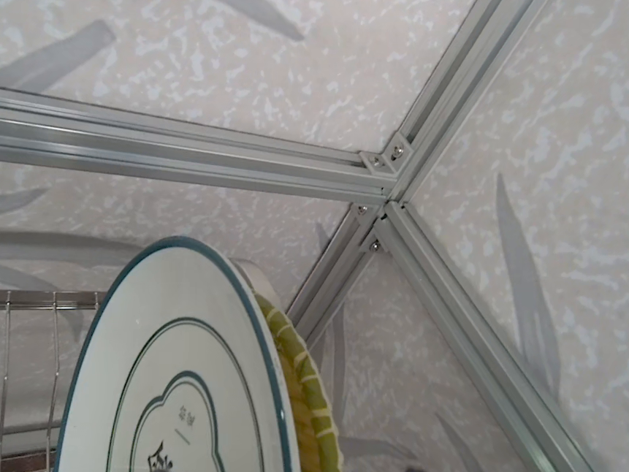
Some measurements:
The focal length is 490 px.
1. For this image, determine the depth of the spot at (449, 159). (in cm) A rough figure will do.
44 centimeters from the camera.
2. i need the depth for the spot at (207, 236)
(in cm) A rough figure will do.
Depth: 46 centimeters.
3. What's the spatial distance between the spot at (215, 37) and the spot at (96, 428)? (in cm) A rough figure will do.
~24 centimeters
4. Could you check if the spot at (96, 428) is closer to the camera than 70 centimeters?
Yep
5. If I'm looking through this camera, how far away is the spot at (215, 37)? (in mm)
About 330 millimeters from the camera.
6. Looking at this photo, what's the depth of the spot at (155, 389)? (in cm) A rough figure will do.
24 centimeters.
